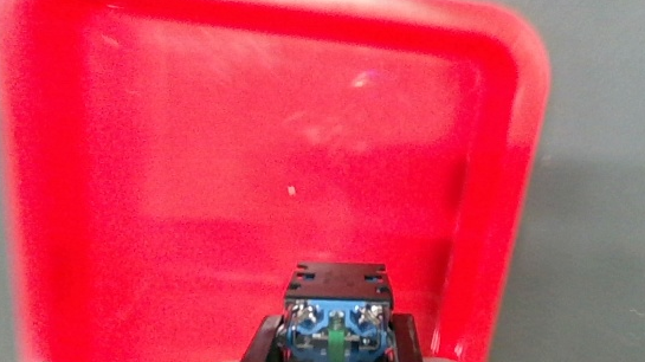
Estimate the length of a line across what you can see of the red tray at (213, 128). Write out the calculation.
Real size ≈ 27.4 cm
Opposite edges: (7, 193), (534, 148)
Apparent size = sqrt((534 - 7)^2 + (193 - 148)^2) = 529 px
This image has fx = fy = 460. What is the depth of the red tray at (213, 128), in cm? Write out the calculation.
Depth = focal length * real size / apparent size = 460 * 27.4 / 529 = 23.8 cm
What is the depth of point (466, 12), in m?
0.212
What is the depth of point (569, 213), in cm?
26.3
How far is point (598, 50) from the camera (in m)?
0.237
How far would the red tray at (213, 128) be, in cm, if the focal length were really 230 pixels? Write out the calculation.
Depth = focal length * real size / apparent size = 230 * 27.4 / 529 = 11.9 cm
